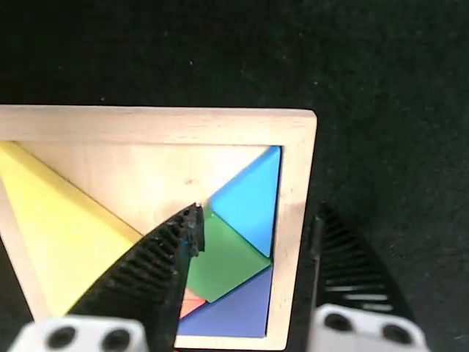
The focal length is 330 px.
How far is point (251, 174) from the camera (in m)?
0.13
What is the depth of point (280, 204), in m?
0.14
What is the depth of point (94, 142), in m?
0.13
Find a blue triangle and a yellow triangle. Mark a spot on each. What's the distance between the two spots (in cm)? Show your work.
Blue triangle: pixel (245, 203), depth: about 13.6 cm
Yellow triangle: pixel (74, 238), depth: about 14.1 cm
Difference in the image plane: about 7.4 cm
Depth difference = 14.1 - 13.6 = 0.5 cm
Total distance = sqrt(difference in the image plane^2 + depth difference^2) = sqrt(7.4^2 + 0.5^2) = 7.4 cm
